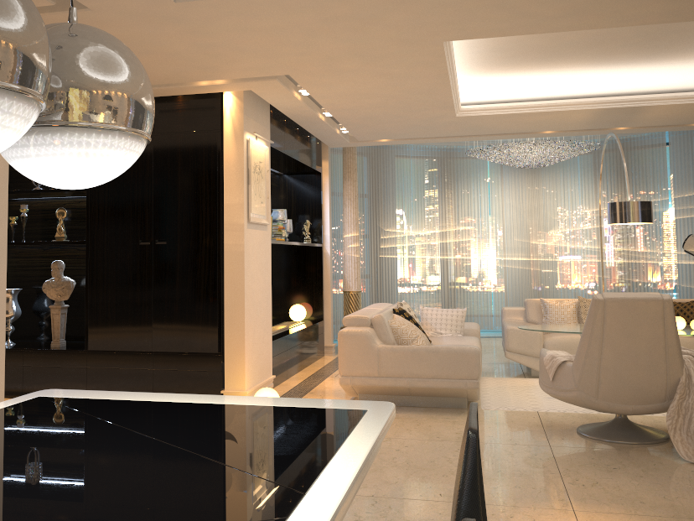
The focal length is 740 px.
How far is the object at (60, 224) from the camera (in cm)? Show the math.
Edge pixels: (61, 207), (61, 241)
Physical size ≈ 32.0 cm
Size in the image = 241 - 207 = 34 px
Distance = focal length × physical size / size in the image = 740 × 32.0 / 34 = 696.5 cm
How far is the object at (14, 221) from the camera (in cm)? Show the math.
Edge pixels: (26, 204), (12, 243)
Physical size ≈ 38.9 cm
Size in the image = √((26 - 12)² + (243 - 204)²) = 41 px
Distance = focal length × physical size / size in the image = 740 × 38.9 / 41 = 702.1 cm
